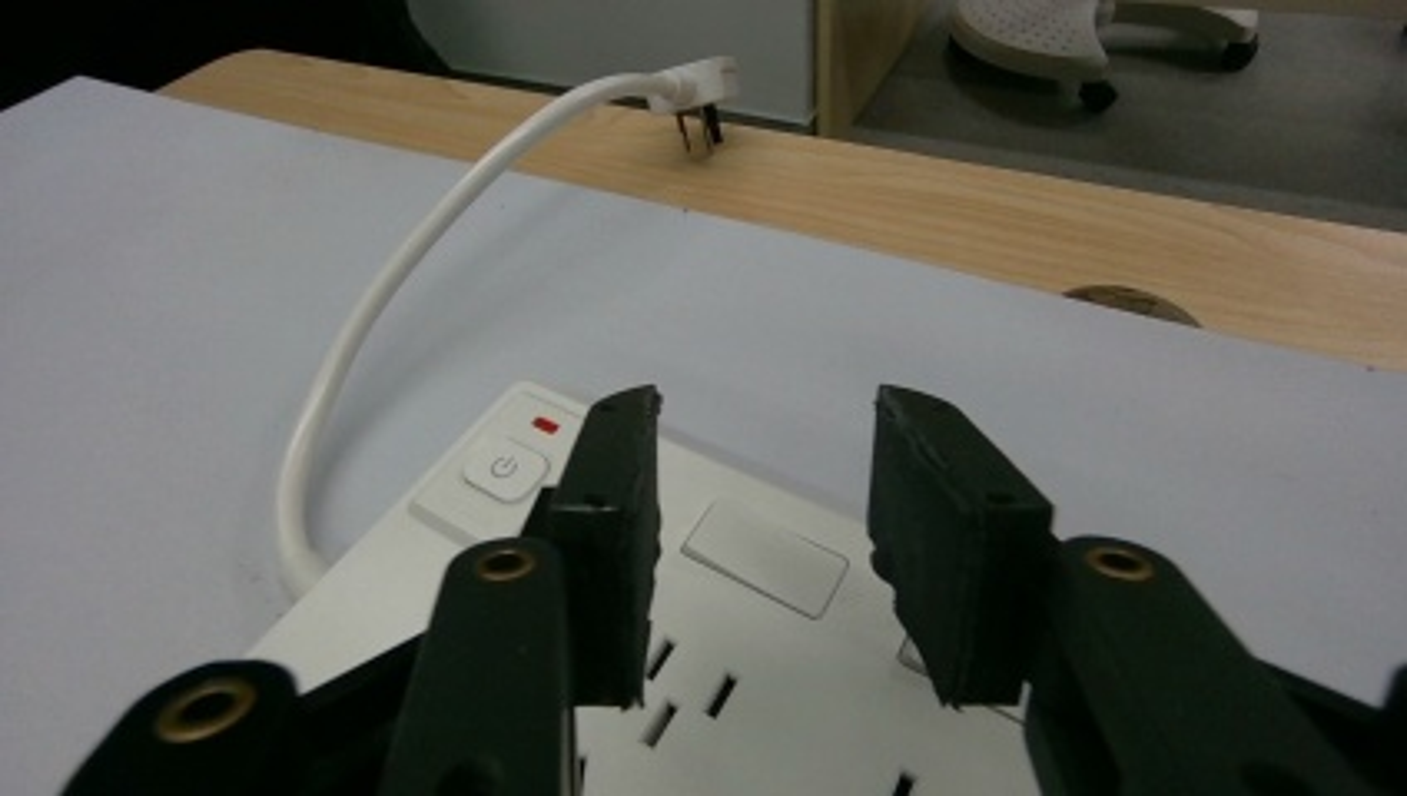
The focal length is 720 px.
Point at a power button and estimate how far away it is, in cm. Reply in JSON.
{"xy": [506, 469], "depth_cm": 15.4}
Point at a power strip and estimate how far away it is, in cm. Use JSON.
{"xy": [794, 708], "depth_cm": 11.7}
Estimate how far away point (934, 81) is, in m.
1.56
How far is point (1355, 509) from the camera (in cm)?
15.8
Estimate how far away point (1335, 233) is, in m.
0.25
